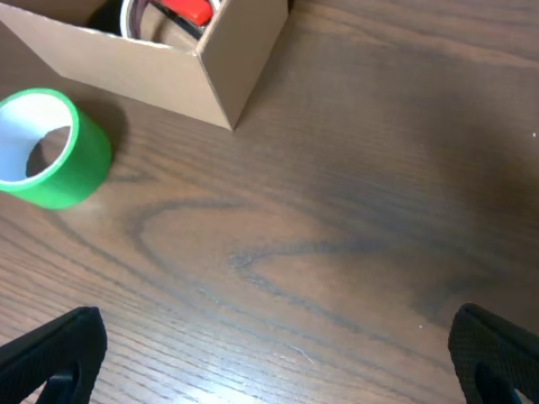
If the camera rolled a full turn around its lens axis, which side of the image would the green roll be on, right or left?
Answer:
left
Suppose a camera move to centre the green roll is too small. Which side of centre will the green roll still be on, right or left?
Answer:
left
